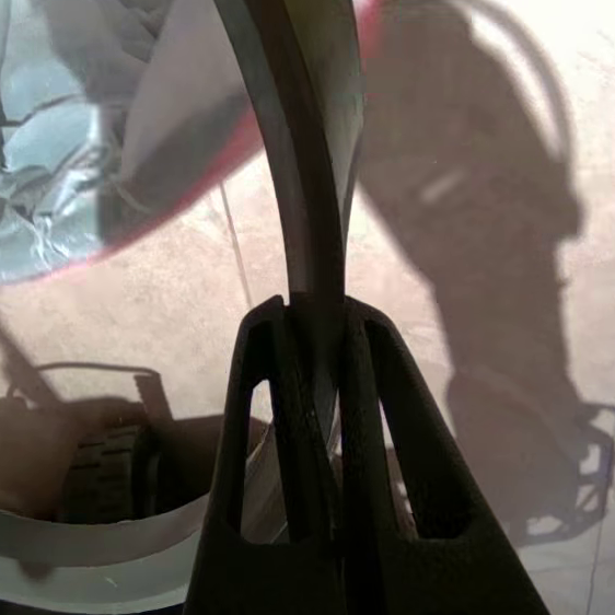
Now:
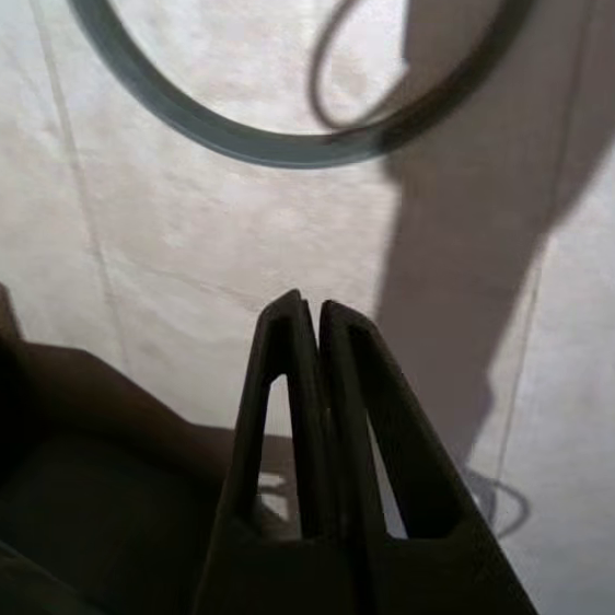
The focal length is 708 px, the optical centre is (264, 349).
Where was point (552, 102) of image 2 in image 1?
out of view
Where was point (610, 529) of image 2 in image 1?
out of view
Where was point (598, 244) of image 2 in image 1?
out of view
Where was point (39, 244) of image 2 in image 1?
[195, 324]
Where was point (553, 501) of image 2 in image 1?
out of view
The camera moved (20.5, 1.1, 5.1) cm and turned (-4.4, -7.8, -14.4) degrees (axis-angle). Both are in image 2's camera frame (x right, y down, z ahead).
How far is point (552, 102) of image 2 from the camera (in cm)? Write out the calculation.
Same point in image 1: out of view, so can't triangulate
Depth by eye ≈ 37.5 cm
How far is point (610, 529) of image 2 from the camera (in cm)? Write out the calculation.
Same point in image 1: out of view, so can't triangulate
Depth by eye ≈ 56.3 cm
